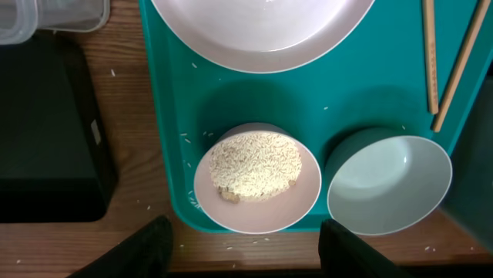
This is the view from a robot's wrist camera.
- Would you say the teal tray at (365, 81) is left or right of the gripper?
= right
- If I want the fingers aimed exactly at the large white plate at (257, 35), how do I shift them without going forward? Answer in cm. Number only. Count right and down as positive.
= (+1.0, -5.8)
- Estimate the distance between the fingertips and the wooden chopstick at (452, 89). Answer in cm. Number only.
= 26.2
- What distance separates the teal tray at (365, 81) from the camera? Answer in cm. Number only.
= 24.2
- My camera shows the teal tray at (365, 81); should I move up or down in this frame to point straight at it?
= up
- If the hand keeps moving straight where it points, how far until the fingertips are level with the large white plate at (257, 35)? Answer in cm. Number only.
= 16.5
